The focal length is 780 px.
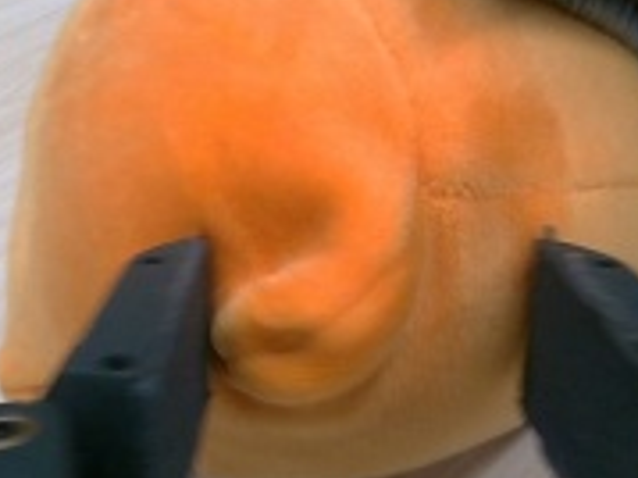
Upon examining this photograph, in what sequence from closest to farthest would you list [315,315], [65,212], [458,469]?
[315,315]
[65,212]
[458,469]

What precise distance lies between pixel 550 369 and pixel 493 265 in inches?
0.67

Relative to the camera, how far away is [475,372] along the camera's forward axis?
4.47 inches

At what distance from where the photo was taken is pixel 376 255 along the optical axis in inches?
3.78

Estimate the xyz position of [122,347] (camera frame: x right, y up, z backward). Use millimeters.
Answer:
(-20, -11, -77)

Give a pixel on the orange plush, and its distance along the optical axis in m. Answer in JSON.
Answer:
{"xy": [336, 105], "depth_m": 0.100}

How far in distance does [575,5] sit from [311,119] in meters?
0.065

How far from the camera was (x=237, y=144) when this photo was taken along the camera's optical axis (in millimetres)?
100

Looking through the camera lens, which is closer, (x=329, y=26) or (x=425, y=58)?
(x=329, y=26)

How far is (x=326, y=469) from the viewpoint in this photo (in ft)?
0.404

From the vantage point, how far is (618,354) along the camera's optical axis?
0.266ft

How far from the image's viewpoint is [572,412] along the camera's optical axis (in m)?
0.092

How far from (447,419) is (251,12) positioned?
0.065m

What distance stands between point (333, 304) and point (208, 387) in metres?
0.020

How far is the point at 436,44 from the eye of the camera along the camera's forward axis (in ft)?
0.414

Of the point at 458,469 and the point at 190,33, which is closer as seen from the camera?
the point at 190,33

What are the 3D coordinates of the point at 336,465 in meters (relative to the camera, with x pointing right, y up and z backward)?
(0.003, -0.038, -0.128)

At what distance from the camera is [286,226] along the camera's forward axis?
100 millimetres
